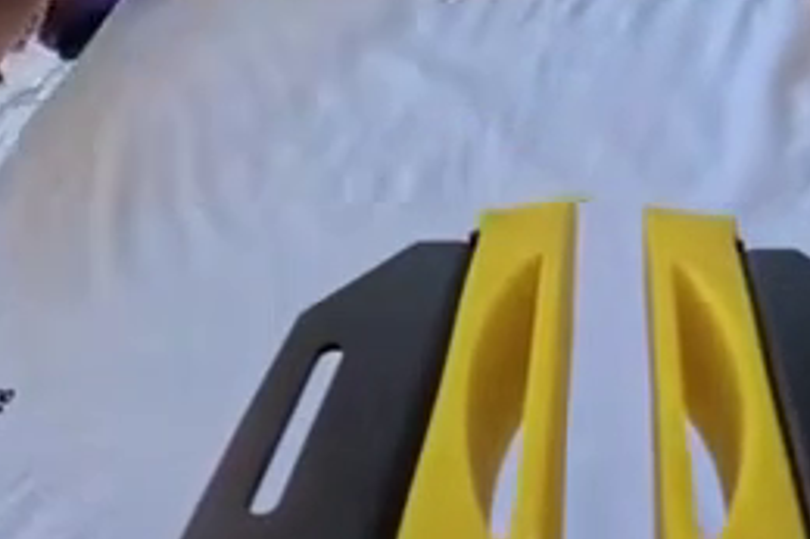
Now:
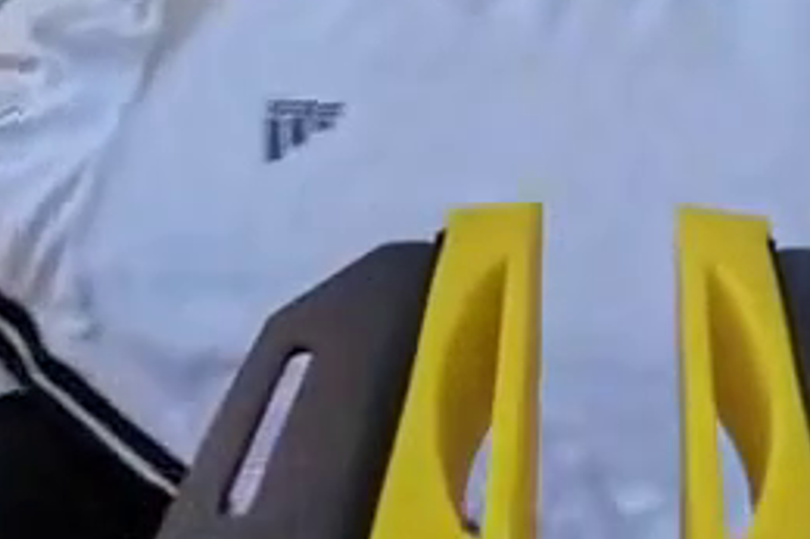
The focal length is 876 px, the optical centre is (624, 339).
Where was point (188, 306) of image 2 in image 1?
out of view
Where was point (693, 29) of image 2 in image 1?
[271, 303]
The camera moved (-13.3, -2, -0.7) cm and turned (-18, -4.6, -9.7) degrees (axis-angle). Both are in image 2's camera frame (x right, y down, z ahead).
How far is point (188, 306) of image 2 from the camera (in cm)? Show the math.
In image 1: out of view, so can't triangulate
Depth ~ 36.1 cm
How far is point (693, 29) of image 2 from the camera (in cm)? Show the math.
In image 1: (271, 303)
Lens distortion: too large to triangulate
Depth ~ 34.0 cm
